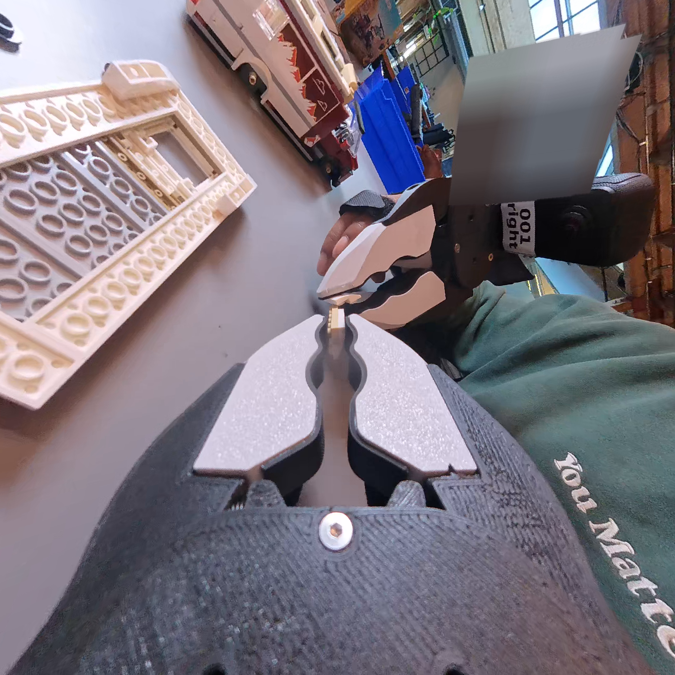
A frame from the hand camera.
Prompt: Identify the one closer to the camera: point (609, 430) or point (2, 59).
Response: Point (2, 59).

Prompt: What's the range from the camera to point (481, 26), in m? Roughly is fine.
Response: 4.59m.

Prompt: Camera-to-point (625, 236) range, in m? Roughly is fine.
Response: 0.14m.

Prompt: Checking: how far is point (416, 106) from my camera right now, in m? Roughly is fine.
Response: 0.76m.

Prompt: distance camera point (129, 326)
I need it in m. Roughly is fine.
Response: 0.11m.

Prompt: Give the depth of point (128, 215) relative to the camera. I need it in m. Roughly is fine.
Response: 0.11m.

